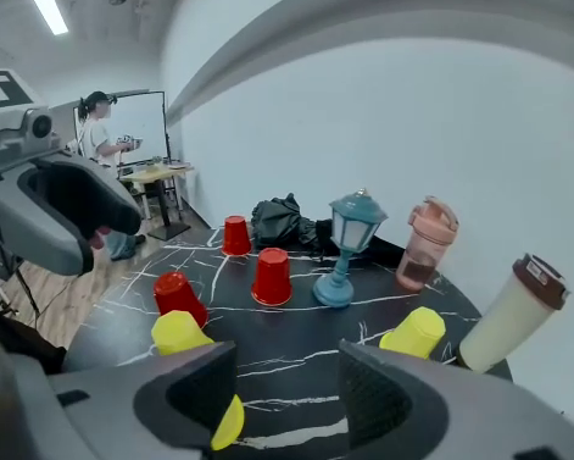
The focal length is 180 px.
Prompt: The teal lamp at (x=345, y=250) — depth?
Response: Roughly 264 mm from the viewpoint.

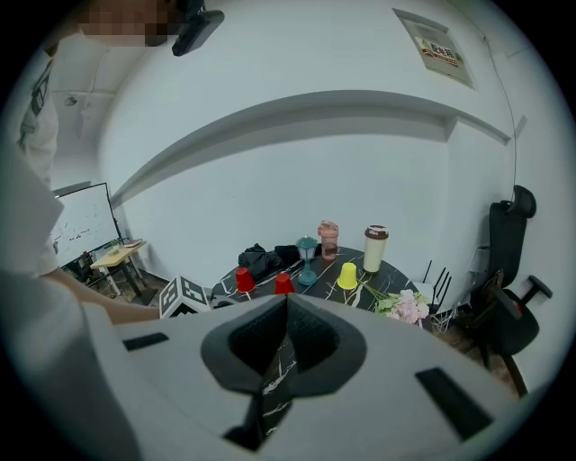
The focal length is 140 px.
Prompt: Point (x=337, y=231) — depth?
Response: Roughly 593 mm from the viewpoint.

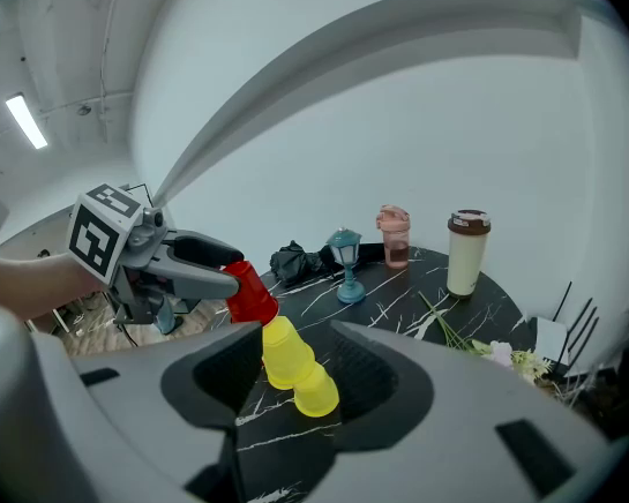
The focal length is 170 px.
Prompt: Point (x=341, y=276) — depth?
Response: Roughly 562 mm from the viewpoint.

